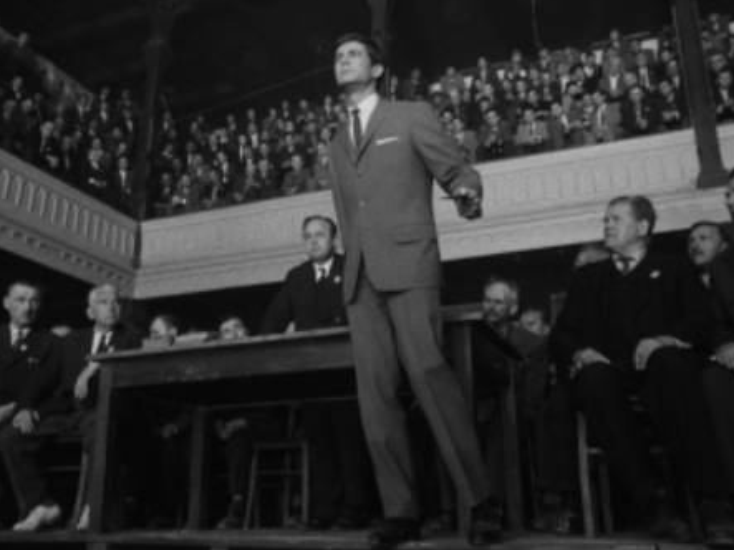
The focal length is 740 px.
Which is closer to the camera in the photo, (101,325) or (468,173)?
(468,173)

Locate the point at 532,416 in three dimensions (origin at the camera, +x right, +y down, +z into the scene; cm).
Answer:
(72, 61, 324)

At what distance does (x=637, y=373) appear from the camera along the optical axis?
2513mm

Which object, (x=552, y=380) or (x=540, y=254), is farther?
(x=540, y=254)

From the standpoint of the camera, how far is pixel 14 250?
7.27 m

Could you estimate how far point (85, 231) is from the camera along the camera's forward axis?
320 inches

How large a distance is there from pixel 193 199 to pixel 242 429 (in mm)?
5572

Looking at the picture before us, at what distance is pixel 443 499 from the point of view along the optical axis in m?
2.87

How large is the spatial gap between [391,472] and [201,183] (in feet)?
24.5

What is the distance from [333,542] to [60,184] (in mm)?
6811

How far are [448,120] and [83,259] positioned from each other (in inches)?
167

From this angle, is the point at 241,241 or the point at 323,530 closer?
the point at 323,530

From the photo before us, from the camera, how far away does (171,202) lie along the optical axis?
360 inches

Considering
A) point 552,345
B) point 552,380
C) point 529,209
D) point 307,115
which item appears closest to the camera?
point 552,345

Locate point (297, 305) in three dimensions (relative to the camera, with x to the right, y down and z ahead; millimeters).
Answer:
(-325, 142, 3464)

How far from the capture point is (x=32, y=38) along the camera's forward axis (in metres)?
10.6

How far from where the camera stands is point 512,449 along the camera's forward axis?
8.18 feet

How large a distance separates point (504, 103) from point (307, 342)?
6.22m

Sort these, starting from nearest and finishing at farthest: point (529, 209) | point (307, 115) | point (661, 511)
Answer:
point (661, 511) → point (529, 209) → point (307, 115)

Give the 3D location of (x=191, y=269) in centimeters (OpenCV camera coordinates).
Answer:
(-204, -7, 858)

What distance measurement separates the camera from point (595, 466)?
3232 millimetres

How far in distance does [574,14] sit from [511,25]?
0.84m

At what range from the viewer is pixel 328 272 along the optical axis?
11.4ft
